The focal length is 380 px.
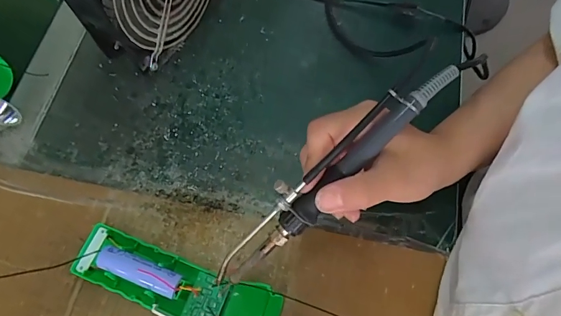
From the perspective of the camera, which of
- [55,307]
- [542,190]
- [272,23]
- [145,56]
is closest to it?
[542,190]

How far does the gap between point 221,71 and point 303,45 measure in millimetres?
86

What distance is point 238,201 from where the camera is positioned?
331 mm

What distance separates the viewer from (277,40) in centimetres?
38.7

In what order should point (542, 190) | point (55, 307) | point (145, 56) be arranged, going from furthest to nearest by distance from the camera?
point (145, 56)
point (55, 307)
point (542, 190)

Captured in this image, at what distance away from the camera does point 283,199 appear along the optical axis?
0.238 m

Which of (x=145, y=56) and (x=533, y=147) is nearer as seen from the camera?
(x=533, y=147)

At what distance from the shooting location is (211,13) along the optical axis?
39.4 centimetres

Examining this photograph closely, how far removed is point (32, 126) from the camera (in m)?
0.351

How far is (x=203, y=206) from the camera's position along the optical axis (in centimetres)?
32.5

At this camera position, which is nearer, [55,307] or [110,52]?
[55,307]

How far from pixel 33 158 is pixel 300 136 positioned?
0.240m

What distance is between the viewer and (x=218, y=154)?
13.68 inches

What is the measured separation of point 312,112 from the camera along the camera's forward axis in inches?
14.26

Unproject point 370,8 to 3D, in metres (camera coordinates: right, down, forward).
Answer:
(0.093, -0.154, 0.391)

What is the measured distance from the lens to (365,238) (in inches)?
12.38

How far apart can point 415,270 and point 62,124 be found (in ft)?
1.107

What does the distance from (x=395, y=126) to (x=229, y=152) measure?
16.2cm

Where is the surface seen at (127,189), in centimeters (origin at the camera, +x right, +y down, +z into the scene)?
(-13.3, 2.7, 33.0)

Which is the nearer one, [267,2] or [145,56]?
[145,56]

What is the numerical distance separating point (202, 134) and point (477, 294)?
0.251 meters

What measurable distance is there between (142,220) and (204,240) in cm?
5.6

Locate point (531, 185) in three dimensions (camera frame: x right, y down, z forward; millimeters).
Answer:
(144, 16, 219)
